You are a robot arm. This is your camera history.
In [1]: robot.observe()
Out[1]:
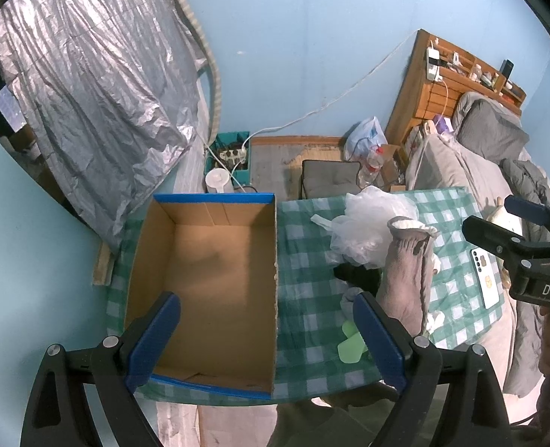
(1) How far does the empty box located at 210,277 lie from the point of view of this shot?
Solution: 407 mm
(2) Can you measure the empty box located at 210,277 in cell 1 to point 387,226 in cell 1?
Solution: 319 mm
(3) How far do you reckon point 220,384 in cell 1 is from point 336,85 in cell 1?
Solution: 1379 mm
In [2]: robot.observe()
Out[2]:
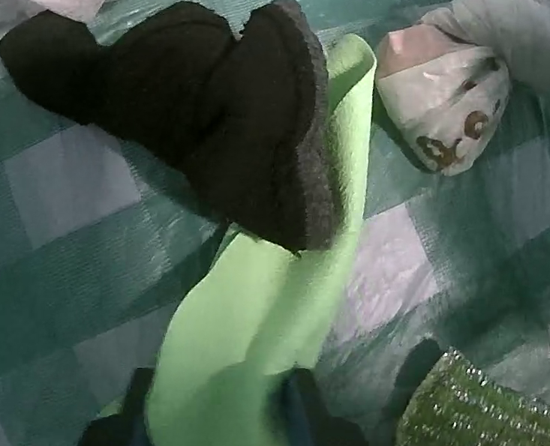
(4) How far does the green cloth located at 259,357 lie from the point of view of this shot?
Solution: 101 mm
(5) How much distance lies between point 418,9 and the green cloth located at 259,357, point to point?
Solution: 107 mm
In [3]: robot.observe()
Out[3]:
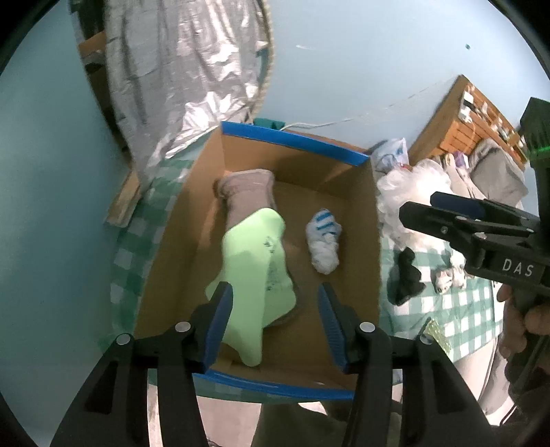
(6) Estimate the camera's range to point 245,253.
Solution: 225 mm
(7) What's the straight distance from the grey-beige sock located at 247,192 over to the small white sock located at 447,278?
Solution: 389 mm
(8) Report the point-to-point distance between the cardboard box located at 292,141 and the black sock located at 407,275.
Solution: 271 mm
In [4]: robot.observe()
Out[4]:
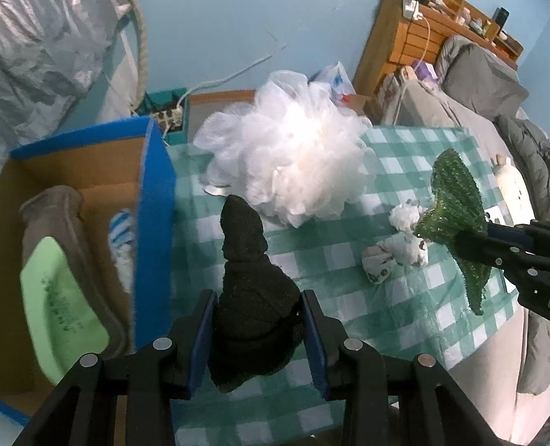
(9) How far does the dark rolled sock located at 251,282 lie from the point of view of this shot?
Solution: 107 mm
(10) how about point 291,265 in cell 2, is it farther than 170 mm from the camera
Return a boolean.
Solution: false
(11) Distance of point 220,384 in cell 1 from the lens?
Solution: 253 mm
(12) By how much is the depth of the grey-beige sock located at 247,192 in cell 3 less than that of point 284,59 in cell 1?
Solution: 687 mm
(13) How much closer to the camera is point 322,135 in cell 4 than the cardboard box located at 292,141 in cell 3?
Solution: 61 mm
